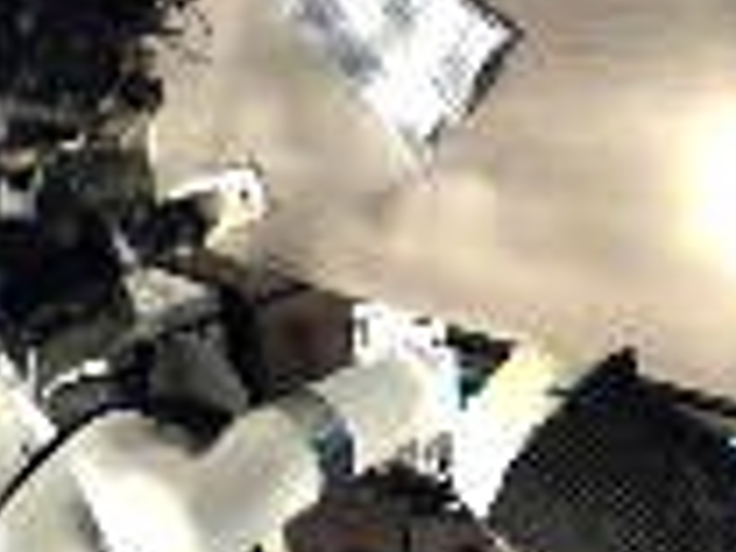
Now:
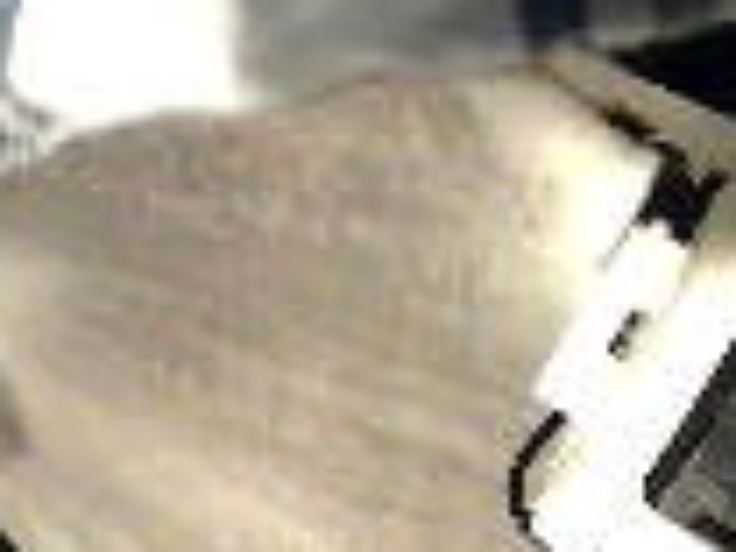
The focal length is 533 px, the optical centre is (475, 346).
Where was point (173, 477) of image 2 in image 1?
[602, 106]
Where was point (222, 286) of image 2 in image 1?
[657, 5]
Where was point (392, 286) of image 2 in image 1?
out of view
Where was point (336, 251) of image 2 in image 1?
out of view
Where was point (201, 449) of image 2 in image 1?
[628, 81]
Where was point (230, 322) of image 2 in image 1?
[659, 18]
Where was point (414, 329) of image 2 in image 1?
[734, 6]
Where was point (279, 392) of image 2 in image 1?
[679, 40]
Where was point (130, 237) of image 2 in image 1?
out of view
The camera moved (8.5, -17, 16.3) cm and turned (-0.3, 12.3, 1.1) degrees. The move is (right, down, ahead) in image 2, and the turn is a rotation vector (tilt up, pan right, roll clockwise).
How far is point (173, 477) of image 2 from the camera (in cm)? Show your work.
In image 1: (602, 106)
Lens distortion: too large to triangulate
Depth by eye ~ 12.4 cm
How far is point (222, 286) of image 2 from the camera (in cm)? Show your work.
In image 1: (657, 5)
Lens distortion: too large to triangulate
Depth by eye ~ 9.2 cm
